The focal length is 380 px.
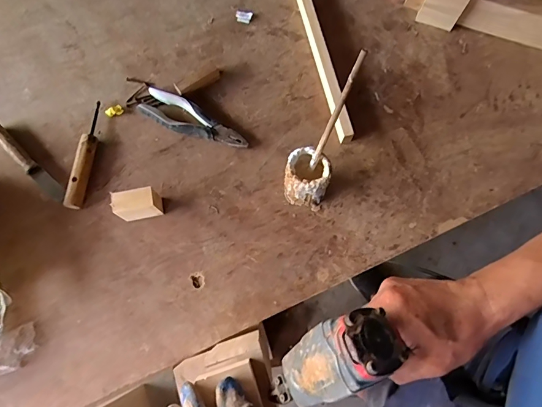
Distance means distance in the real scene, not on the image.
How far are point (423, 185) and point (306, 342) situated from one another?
400 millimetres

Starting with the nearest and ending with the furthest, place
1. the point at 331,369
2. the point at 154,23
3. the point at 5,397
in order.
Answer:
the point at 331,369
the point at 5,397
the point at 154,23

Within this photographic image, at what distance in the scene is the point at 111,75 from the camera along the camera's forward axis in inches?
26.04

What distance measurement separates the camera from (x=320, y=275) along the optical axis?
1.896ft

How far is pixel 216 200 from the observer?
61.4 centimetres

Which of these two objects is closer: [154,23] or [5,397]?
[5,397]

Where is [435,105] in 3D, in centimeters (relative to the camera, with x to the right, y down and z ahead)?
(28.3, -16.9, 64.6)

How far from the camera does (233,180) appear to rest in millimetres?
624

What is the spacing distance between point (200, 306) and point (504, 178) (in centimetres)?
53.0

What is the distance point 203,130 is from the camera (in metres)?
0.628

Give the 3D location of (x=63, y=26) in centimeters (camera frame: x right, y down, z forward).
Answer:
(-37.8, -32.3, 68.5)

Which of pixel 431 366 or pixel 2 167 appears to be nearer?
pixel 431 366

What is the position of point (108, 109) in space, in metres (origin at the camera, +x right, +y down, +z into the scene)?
(-0.276, -0.160, 0.640)

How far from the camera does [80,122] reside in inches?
25.31

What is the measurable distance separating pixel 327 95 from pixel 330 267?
29.3 cm

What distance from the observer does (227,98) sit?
0.660m

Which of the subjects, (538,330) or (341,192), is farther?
(341,192)

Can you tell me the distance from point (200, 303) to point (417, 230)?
0.356m

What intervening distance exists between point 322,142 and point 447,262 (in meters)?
0.955

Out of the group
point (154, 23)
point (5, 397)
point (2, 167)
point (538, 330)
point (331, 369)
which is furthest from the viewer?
point (154, 23)

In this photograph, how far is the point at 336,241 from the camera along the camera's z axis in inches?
23.45

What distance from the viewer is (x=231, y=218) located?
609 millimetres

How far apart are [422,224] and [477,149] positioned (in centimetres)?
16.2
